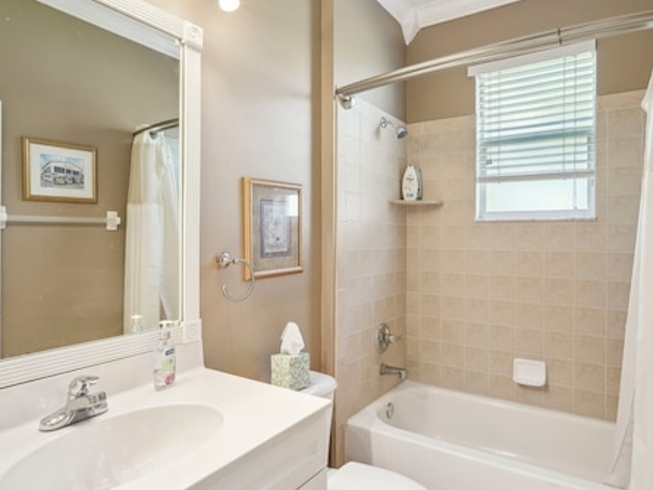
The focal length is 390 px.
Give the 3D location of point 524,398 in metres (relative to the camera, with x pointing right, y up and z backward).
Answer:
(1.14, -0.88, -2.20)

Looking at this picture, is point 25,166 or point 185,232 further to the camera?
point 185,232

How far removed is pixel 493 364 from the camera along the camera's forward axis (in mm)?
2276

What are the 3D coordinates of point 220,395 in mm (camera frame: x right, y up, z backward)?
(-294, -423, -1123)

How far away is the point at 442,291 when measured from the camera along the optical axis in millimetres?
2443

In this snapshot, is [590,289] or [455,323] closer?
[590,289]

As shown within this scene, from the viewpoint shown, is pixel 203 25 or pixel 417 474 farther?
pixel 417 474

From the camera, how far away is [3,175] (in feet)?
3.17

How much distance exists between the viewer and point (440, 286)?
245 centimetres

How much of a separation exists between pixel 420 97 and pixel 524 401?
76.7 inches

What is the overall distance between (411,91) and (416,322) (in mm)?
1508

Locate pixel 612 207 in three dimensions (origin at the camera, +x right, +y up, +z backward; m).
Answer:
(1.47, 0.19, -1.94)

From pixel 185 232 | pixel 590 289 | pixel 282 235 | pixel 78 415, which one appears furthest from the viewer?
pixel 590 289

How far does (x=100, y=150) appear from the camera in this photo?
3.77ft

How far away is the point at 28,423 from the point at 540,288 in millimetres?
2247

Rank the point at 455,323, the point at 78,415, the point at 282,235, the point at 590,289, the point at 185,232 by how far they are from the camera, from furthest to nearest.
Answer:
the point at 455,323, the point at 590,289, the point at 282,235, the point at 185,232, the point at 78,415

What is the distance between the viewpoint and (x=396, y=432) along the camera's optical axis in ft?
6.16

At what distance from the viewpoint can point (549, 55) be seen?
212 centimetres

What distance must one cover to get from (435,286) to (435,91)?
124cm

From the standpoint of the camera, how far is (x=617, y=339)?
195 centimetres

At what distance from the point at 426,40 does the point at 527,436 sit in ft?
8.04

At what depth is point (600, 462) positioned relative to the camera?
75.9 inches

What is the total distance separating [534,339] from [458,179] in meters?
1.03
